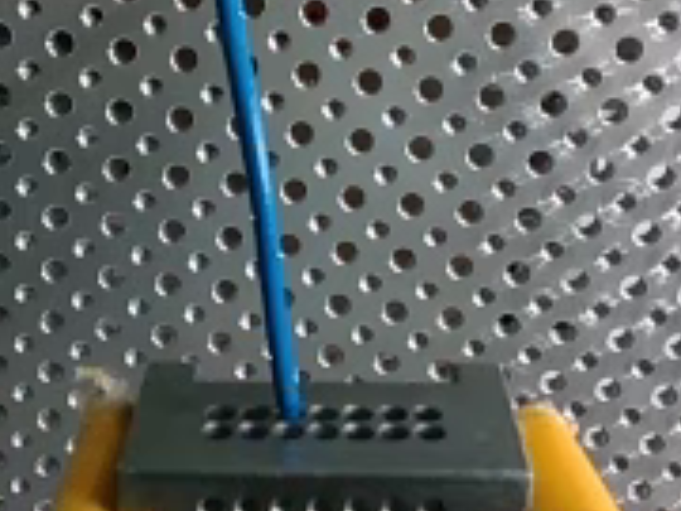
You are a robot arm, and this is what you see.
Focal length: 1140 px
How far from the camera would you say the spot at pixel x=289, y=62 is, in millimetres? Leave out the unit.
368
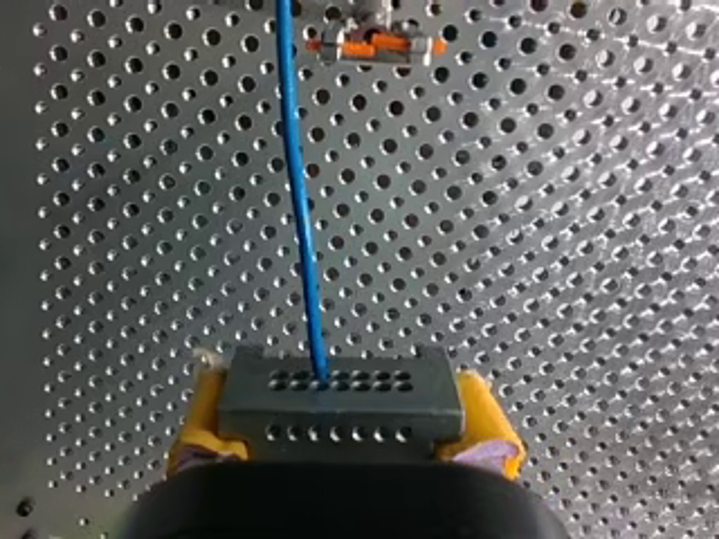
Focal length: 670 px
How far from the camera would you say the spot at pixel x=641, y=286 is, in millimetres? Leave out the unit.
403
